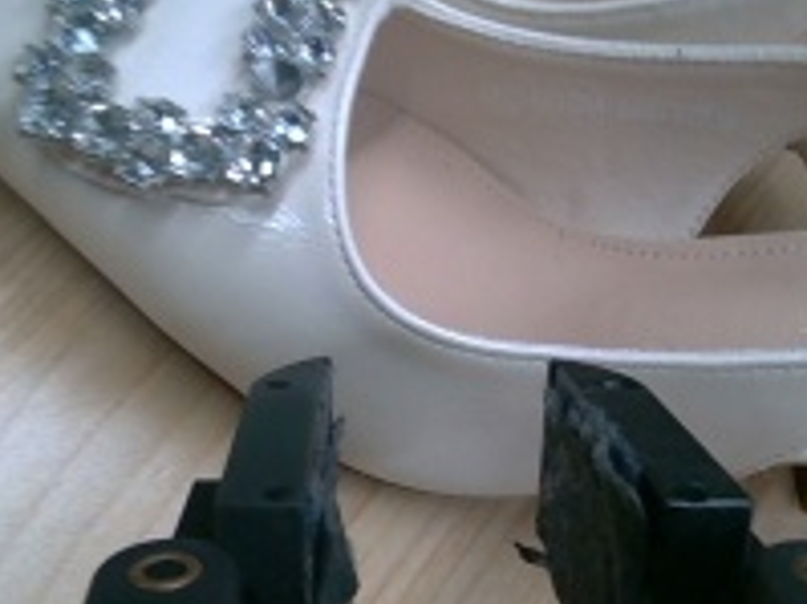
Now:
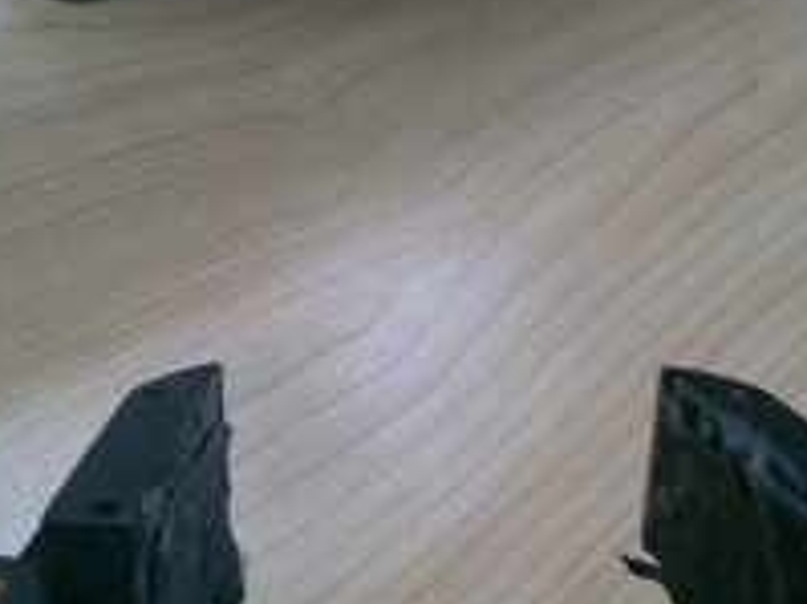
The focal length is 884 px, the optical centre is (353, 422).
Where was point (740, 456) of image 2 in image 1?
on the gripper
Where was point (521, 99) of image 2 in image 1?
hidden
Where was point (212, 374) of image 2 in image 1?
on the gripper
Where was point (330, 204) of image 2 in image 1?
out of view
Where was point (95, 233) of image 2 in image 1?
out of view
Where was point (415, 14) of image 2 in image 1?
out of view
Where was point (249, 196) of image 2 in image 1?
out of view
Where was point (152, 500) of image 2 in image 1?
on the gripper
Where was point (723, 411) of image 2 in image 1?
on the gripper
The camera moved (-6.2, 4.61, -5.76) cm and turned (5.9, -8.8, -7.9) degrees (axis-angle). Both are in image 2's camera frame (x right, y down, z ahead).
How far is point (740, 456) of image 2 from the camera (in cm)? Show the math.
Match in image 1: it moves with the camera, so can't triangulate
Depth ≈ 8.6 cm
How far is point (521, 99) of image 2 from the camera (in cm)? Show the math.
Match in image 1: hidden, so can't triangulate
Depth ≈ 22.8 cm
